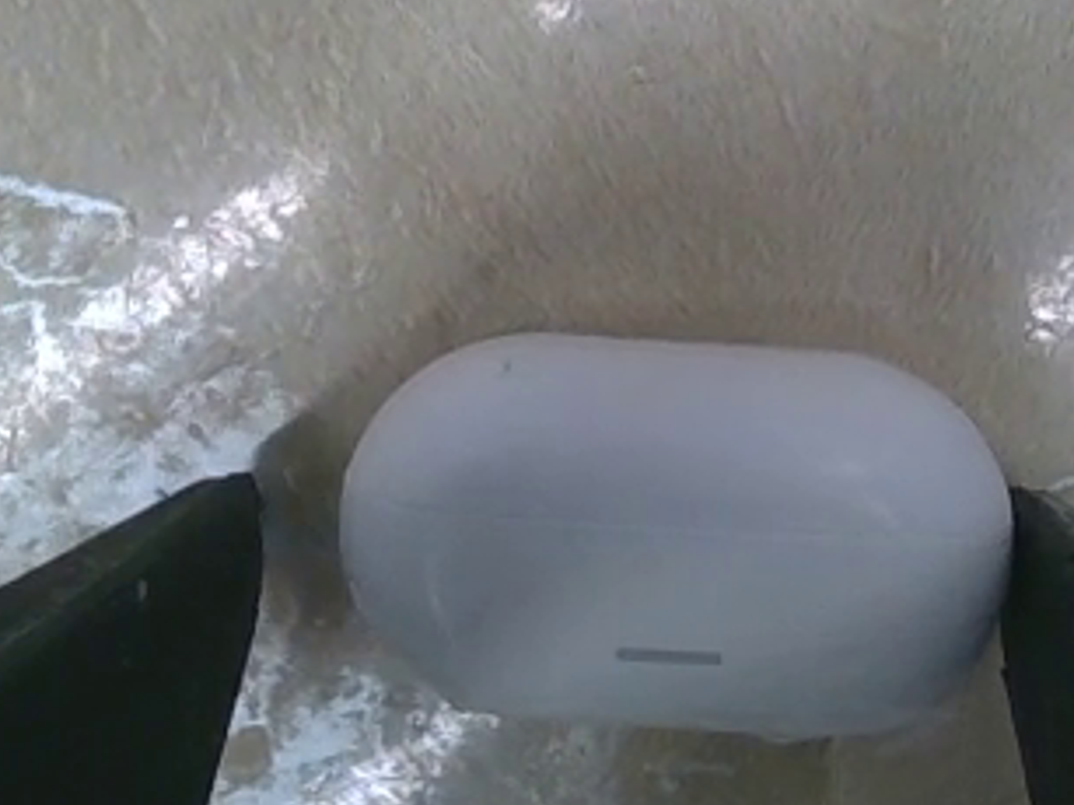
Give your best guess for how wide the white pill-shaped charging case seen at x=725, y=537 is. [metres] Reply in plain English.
The physical width of the white pill-shaped charging case seen at x=725, y=537 comes out to 0.037 m.

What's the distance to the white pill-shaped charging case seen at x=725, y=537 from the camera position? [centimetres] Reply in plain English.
From where the picture was taken, the white pill-shaped charging case seen at x=725, y=537 is about 12.7 cm away.

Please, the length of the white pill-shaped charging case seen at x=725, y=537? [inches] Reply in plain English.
The longest side of the white pill-shaped charging case seen at x=725, y=537 is approximately 2.6 in.

